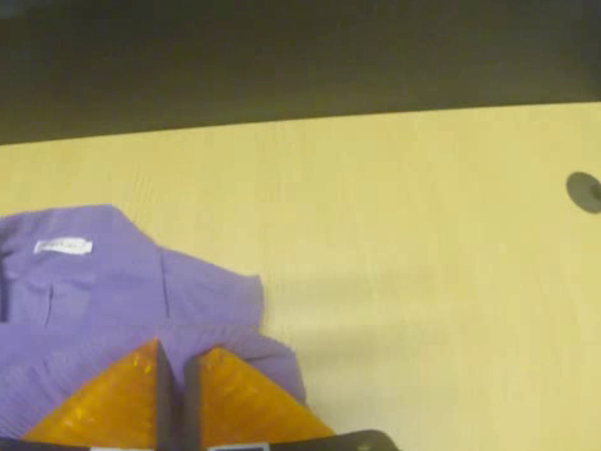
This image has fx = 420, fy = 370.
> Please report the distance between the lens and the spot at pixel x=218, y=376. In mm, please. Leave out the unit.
119
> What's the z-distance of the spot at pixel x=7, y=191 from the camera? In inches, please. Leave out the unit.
14
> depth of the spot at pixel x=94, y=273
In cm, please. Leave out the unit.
28
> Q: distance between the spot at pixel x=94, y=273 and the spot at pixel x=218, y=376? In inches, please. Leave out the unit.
8
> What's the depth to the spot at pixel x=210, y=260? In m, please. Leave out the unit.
0.31
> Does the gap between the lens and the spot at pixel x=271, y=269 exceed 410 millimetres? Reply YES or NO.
NO
